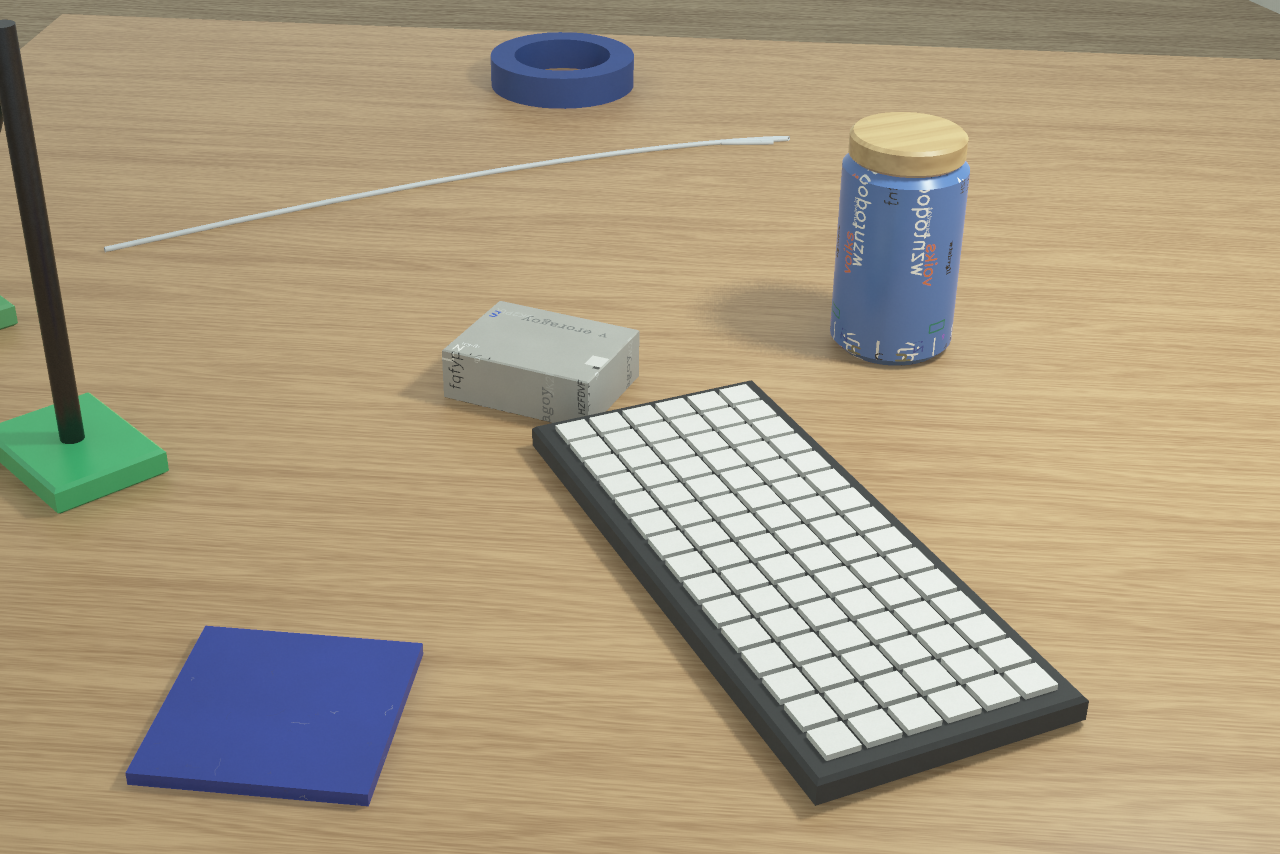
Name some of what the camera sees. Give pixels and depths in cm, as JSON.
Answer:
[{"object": "jar", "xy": [899, 237], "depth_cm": 97.6}, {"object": "keyboard", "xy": [804, 591], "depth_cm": 80.1}]

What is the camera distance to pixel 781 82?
4.709ft

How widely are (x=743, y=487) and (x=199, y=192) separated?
533 mm

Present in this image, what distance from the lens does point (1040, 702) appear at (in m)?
0.740

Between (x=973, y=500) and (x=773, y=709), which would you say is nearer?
(x=773, y=709)

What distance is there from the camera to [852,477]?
891 millimetres

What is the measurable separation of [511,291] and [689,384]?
15.8cm

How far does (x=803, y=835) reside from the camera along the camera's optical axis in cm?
69.0

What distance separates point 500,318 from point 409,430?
9.1 centimetres

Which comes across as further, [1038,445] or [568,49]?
[568,49]

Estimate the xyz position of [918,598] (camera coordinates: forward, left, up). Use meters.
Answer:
(0.798, -0.124, -0.077)

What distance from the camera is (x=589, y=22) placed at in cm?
418.9

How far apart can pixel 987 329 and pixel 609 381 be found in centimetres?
24.6

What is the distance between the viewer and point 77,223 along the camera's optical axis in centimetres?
118.0

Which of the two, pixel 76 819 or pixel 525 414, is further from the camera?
pixel 525 414

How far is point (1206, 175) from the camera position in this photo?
127.6 centimetres

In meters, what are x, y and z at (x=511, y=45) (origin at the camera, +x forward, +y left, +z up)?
(1.432, 0.103, 0.306)

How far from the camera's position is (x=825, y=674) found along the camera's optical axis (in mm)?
750
